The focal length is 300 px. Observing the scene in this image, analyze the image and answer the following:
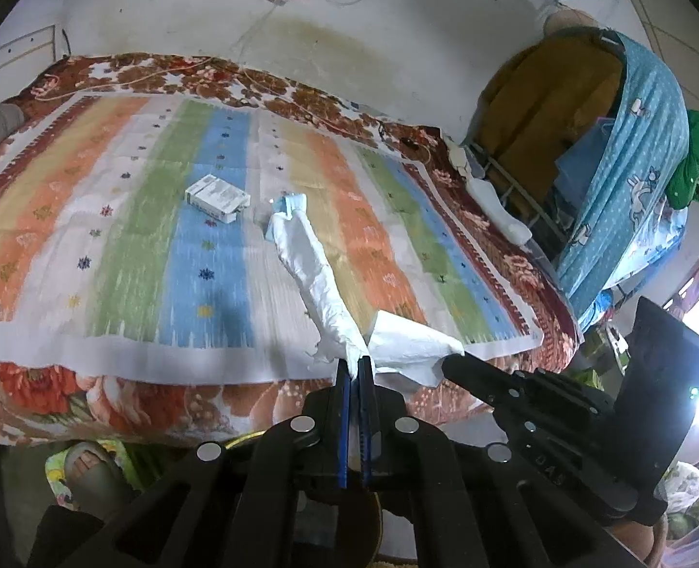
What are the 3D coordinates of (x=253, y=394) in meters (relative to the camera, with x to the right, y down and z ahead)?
(-0.107, 0.122, 0.302)

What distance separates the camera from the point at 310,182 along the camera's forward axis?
65.4 centimetres

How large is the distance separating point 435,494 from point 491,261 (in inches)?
35.67

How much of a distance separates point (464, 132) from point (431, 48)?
51.5 centimetres

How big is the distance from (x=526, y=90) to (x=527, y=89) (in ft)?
0.035

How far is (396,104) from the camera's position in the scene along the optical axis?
3.947ft

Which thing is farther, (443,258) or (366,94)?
(366,94)

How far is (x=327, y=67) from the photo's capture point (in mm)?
1009

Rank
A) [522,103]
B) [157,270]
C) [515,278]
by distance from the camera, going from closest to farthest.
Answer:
[157,270] < [515,278] < [522,103]

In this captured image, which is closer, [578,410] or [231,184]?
[578,410]

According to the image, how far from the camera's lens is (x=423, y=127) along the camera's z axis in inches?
50.87

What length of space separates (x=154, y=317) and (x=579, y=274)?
1.240 meters

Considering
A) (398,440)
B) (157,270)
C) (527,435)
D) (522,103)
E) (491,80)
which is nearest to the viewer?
(398,440)

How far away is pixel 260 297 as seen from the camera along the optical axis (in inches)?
15.16

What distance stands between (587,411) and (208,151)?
2.398ft

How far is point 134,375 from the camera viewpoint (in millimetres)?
238

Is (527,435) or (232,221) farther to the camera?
(232,221)

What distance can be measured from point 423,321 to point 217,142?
610 mm

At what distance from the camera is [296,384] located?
32.9 cm

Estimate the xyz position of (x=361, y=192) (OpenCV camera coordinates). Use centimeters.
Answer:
(3.1, -23.5, 74.2)

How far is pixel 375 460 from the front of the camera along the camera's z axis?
0.217 feet

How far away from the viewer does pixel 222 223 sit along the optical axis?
447 mm

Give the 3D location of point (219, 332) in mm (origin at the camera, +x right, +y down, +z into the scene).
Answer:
(-154, 56, 325)
